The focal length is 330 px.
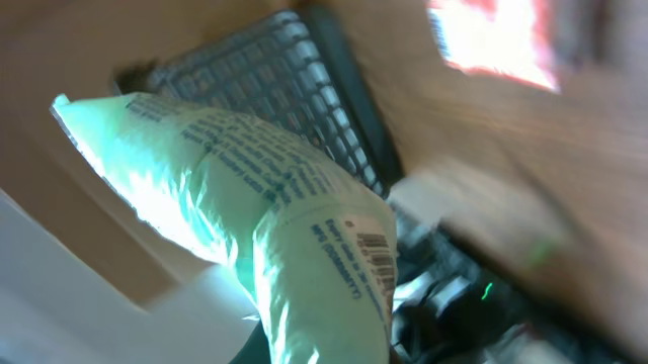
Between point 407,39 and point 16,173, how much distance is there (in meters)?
0.883

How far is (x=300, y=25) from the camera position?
426mm

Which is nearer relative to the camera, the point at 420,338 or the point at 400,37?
the point at 400,37

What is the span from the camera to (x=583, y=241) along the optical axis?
239 mm

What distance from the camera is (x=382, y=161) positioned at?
51.9 cm

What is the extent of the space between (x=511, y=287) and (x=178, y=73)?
0.470 metres

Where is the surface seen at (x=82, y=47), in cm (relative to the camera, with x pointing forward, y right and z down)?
(67.6, -49.6, -27.9)

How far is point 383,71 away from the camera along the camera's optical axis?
14.69 inches

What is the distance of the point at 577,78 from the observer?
0.550 ft

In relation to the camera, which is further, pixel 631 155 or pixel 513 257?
pixel 513 257

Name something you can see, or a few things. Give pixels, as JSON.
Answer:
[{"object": "packet", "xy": [305, 222]}]

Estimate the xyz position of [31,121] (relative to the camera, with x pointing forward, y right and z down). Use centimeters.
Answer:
(69.9, -62.2, -12.7)

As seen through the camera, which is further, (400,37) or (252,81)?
(252,81)

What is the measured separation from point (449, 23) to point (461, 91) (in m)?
0.091

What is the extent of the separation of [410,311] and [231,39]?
1.315ft

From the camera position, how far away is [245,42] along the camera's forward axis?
0.415 m

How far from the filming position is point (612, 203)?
0.196 meters

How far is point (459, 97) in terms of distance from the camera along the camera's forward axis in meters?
0.272
